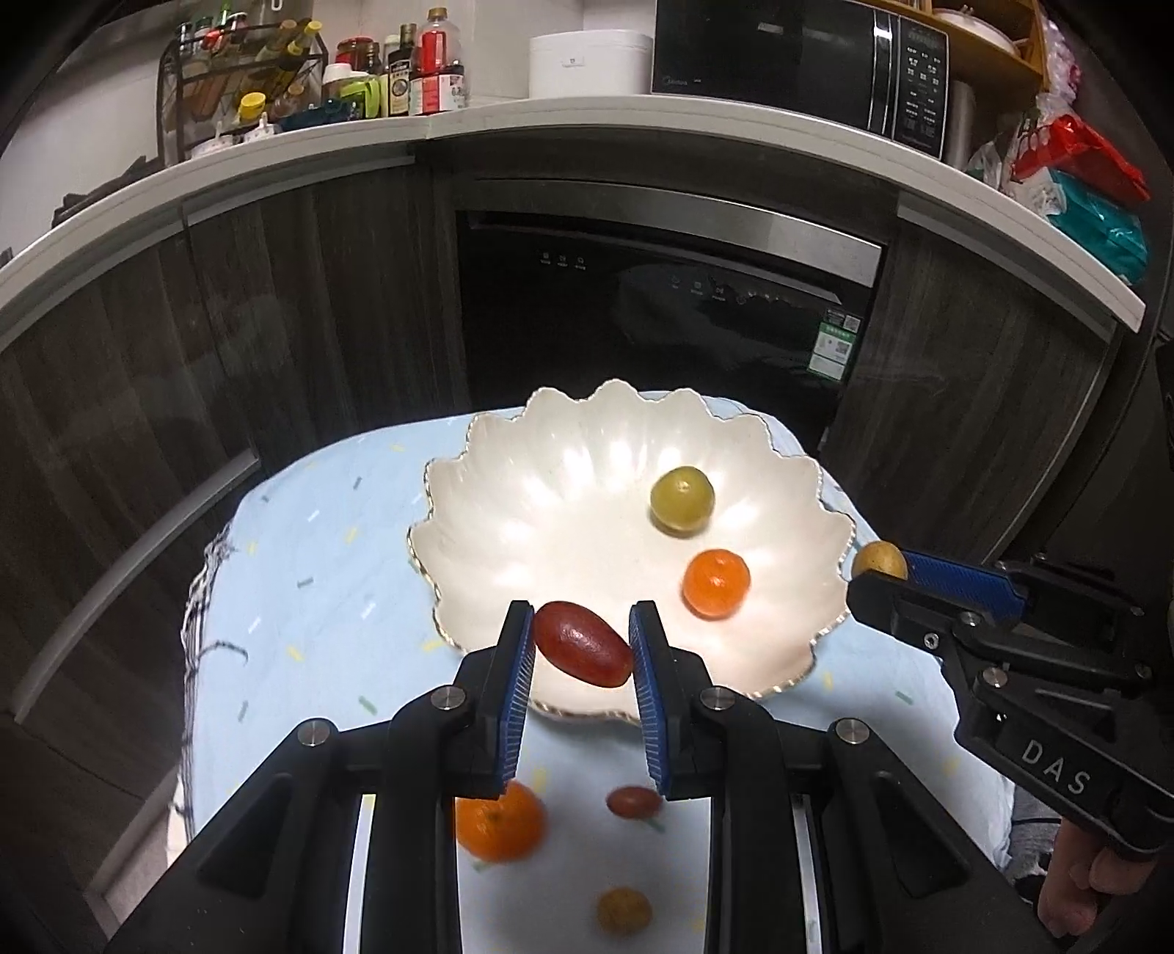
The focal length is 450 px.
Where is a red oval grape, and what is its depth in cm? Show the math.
Location: (581, 644)
Opposite edges: (565, 673), (599, 617)
Size in the image = √((599 − 565)² + (673 − 617)²) = 66 px
Physical size ≈ 1.7 cm
Distance from the camera = focal length × physical size ÷ size in the image = 450 × 1.7 ÷ 66 = 11.6 cm
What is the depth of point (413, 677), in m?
0.25
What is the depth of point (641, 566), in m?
0.31
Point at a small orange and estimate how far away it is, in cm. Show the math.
Location: (717, 585)
Opposite edges: (700, 618), (730, 552)
Size in the image = √((730 − 700)² + (618 − 552)²) = 72 px
Physical size ≈ 4.6 cm
Distance from the camera = focal length × physical size ÷ size in the image = 450 × 4.6 ÷ 72 = 28.8 cm
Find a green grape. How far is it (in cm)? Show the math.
Location: (682, 500)
Opposite edges: (679, 537), (685, 466)
Size in the image = √((685 − 679)² + (537 − 466)²) = 71 px
Physical size ≈ 5.2 cm
Distance from the camera = focal length × physical size ÷ size in the image = 450 × 5.2 ÷ 71 = 33.0 cm
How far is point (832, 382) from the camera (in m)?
0.46
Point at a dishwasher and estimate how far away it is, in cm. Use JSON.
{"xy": [660, 309], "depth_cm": 52.8}
